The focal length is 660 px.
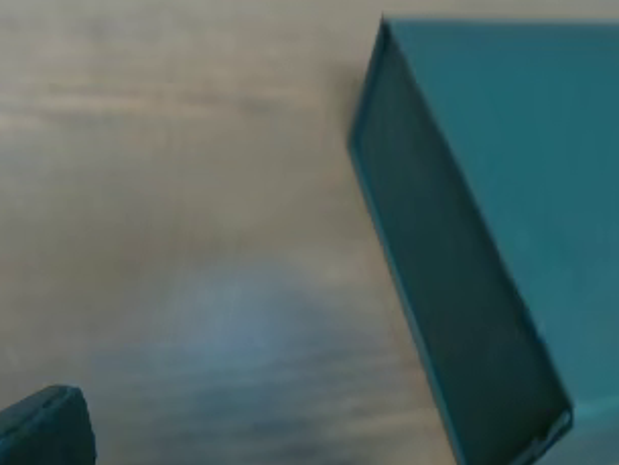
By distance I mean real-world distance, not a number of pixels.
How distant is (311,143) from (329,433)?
0.491 feet

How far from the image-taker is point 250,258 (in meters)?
0.291

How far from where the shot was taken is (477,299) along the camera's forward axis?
0.224 metres

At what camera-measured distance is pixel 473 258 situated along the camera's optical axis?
0.735 ft

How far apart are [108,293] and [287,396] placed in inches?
3.20

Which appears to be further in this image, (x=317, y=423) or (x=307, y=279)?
(x=307, y=279)

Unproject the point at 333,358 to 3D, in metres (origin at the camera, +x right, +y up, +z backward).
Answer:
(0.011, -0.050, -0.268)

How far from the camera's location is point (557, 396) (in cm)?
18.3

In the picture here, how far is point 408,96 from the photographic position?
0.262m

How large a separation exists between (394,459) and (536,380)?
0.076m

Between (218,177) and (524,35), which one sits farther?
(218,177)

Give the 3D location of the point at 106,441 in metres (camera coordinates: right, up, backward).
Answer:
(-0.068, -0.070, -0.238)

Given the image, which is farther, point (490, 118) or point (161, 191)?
point (161, 191)

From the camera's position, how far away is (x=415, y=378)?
0.878ft

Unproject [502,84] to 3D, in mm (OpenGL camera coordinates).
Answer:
(79, 60, -259)

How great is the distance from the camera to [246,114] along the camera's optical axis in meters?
0.343

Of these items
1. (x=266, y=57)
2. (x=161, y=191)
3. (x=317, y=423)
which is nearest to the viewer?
(x=317, y=423)

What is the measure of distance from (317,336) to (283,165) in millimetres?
93

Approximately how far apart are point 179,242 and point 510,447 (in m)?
0.157

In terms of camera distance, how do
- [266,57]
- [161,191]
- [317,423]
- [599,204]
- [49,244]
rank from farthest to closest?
1. [266,57]
2. [161,191]
3. [49,244]
4. [317,423]
5. [599,204]

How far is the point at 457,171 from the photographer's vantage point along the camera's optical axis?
0.229 m

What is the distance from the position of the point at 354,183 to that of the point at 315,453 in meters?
0.133

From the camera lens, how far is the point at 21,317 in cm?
26.0
